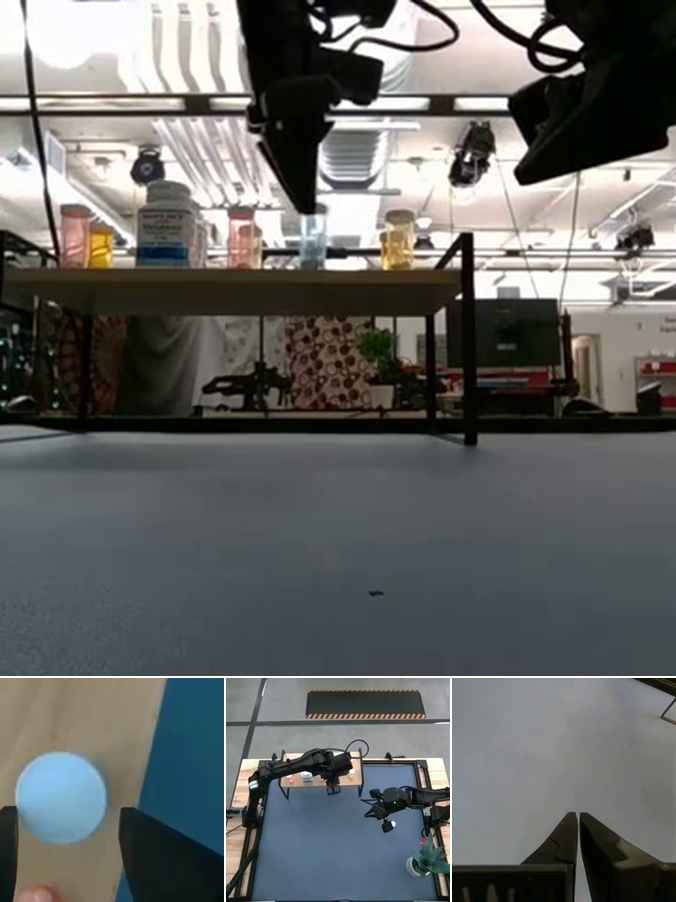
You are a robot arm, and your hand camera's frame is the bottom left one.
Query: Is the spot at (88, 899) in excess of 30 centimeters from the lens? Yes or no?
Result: No
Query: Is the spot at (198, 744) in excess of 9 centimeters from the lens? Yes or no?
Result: Yes
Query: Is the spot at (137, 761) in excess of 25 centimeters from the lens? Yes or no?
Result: No
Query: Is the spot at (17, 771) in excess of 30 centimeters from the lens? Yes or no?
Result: No
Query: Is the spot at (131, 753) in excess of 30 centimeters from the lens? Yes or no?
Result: No
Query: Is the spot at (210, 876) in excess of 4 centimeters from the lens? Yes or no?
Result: Yes
